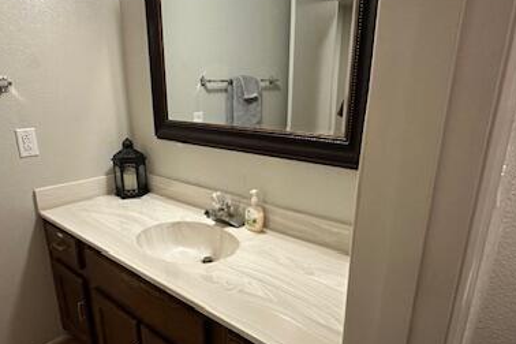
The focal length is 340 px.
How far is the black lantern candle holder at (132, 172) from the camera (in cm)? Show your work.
Edges: (126, 137), (132, 198)
Real span ≈ 31.1 cm
Span in pixels = √((132 - 126)² + (198 - 137)²) = 61 px
Depth = focal length × real span / span in pixels = 340 × 31.1 / 61 = 173.3 cm
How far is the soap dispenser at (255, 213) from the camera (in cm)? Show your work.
Edges: (255, 189), (255, 232)
Real span ≈ 16.8 cm
Span in pixels = 232 - 189 = 43 px
Depth = focal length × real span / span in pixels = 340 × 16.8 / 43 = 132.8 cm
